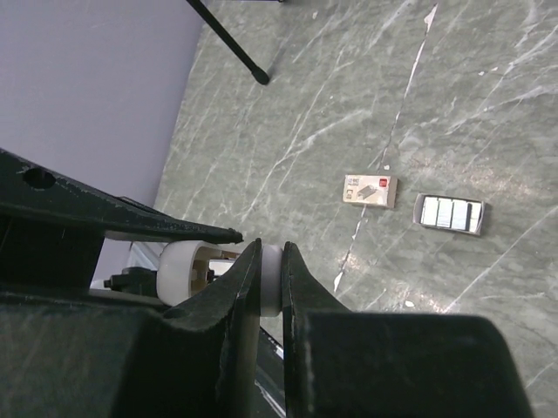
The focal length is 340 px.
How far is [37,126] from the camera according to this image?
0.60 metres

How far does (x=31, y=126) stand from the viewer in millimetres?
599

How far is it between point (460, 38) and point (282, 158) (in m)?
0.25

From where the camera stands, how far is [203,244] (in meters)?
0.14

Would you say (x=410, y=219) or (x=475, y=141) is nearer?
(x=475, y=141)

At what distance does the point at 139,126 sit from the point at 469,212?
65.1 centimetres

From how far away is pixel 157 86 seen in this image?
715 millimetres

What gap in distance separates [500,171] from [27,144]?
2.357 ft

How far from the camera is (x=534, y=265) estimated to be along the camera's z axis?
268 millimetres

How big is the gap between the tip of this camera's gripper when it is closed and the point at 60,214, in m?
0.08

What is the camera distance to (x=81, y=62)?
0.62 meters

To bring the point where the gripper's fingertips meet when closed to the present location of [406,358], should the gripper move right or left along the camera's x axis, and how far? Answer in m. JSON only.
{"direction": "right", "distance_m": 0.016}

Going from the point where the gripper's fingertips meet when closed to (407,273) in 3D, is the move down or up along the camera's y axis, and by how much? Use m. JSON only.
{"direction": "down", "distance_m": 0.047}

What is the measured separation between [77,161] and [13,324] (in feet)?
2.42

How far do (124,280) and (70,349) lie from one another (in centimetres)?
45.2

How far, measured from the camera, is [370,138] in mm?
388

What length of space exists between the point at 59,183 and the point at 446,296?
0.31 metres

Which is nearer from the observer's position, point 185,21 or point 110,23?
point 110,23

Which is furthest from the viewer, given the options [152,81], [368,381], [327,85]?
[152,81]

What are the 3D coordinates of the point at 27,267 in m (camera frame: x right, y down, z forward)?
(-0.110, 0.026, 0.145)

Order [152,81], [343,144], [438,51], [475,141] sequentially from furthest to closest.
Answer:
[152,81] → [343,144] → [438,51] → [475,141]

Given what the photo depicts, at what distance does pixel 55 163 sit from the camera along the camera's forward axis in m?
0.64

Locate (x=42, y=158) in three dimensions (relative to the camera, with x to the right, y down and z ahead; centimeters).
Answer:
(-44.6, -9.0, 62.2)

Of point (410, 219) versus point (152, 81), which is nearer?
point (410, 219)

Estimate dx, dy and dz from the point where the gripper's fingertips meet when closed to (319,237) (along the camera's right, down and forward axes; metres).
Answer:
(0.047, 0.018, 0.272)

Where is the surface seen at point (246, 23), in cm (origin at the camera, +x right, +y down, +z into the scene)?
(-6.8, -31.7, 58.9)

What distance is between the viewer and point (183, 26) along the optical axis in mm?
713
